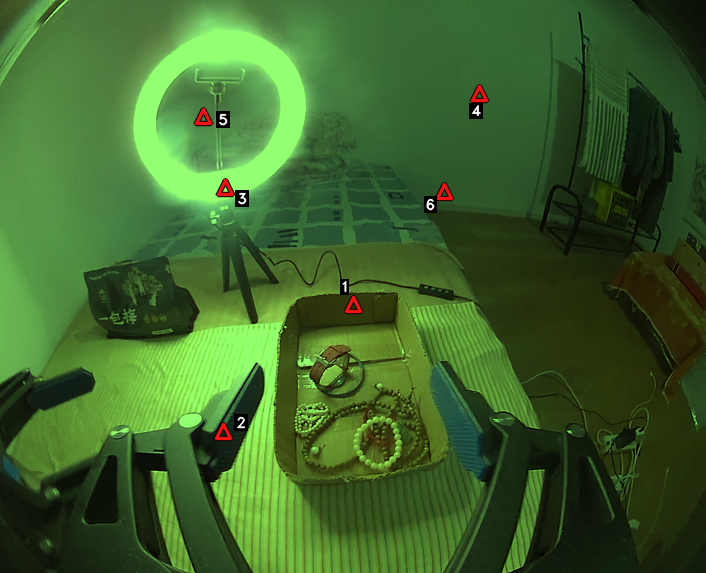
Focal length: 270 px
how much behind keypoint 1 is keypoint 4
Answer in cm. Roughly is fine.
77
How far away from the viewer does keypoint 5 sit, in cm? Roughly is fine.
29
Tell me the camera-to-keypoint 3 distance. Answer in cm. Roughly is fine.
36
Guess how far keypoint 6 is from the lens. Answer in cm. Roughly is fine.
164
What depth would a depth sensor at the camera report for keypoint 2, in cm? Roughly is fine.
7
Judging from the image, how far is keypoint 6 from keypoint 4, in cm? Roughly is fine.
74
